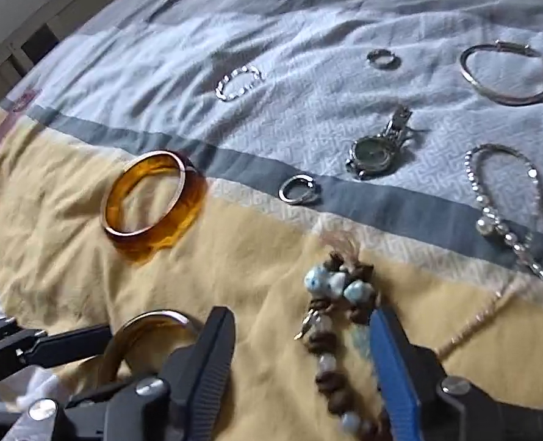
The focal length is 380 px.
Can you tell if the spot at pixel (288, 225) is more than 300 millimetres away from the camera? no
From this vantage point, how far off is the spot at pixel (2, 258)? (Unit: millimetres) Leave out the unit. 314
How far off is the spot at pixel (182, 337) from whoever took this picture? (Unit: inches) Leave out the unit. 6.9
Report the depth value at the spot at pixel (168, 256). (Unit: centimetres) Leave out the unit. 21.3
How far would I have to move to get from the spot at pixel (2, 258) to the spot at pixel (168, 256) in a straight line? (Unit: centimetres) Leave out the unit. 24.3
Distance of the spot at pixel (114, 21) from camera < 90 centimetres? yes
